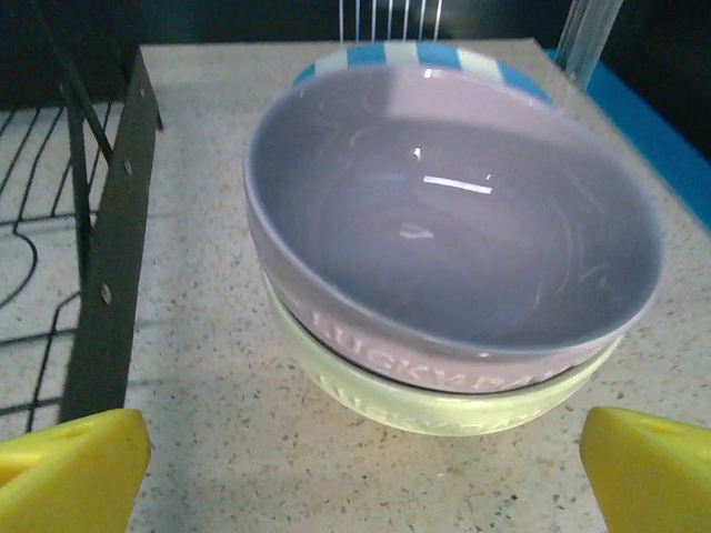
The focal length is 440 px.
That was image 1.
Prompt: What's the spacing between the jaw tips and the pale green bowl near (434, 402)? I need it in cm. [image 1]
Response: 5.0

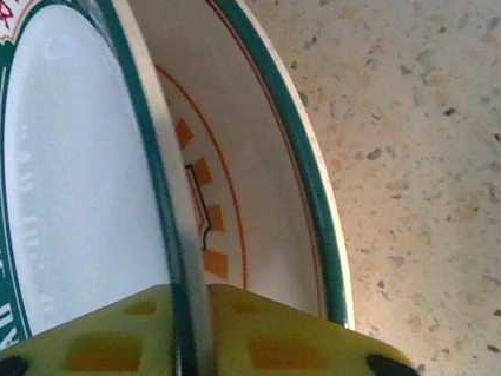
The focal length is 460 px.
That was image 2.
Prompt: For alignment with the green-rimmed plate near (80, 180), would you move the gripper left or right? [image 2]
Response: left

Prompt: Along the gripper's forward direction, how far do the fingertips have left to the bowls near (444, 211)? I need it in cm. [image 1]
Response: 14.2

